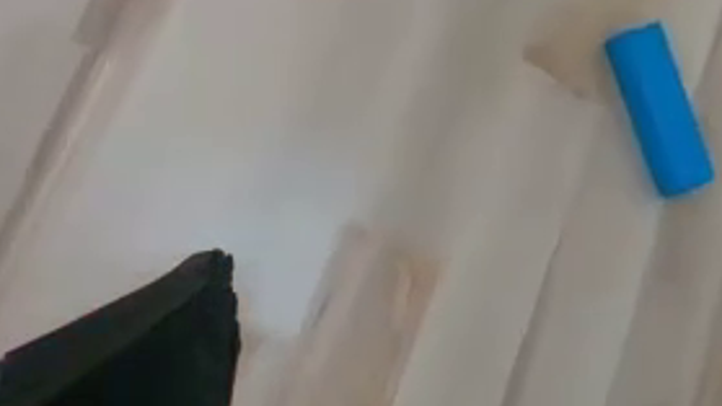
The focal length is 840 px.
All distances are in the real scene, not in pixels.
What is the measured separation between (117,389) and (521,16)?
0.975 ft

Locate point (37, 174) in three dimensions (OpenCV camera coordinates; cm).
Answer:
(-10.2, -1.0, 28.6)

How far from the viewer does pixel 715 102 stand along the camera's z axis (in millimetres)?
379

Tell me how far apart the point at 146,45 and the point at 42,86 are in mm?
35

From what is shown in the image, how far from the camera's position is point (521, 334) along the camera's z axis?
33.6 centimetres

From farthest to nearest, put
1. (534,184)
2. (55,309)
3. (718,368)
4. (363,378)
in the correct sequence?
(718,368) → (534,184) → (363,378) → (55,309)

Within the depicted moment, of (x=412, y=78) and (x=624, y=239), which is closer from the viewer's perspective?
(x=412, y=78)

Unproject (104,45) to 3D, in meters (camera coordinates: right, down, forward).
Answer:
(-0.085, -0.054, 0.294)

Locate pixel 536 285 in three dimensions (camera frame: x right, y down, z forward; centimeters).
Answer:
(7.3, 3.4, 34.1)

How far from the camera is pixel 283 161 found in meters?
0.311

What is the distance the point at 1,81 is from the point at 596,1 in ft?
0.779

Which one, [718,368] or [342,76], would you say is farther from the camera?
[718,368]

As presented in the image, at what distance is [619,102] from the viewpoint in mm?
361

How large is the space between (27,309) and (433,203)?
143 mm

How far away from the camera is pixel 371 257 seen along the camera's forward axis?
319 millimetres

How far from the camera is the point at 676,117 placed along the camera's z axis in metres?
0.351

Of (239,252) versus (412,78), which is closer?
(239,252)

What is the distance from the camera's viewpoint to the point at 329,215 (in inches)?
12.41

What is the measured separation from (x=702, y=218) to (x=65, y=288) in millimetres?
265

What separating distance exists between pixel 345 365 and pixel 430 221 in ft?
0.206

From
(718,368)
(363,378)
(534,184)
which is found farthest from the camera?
(718,368)

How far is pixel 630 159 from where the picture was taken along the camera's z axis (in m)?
0.360

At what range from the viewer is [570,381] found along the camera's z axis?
342 mm
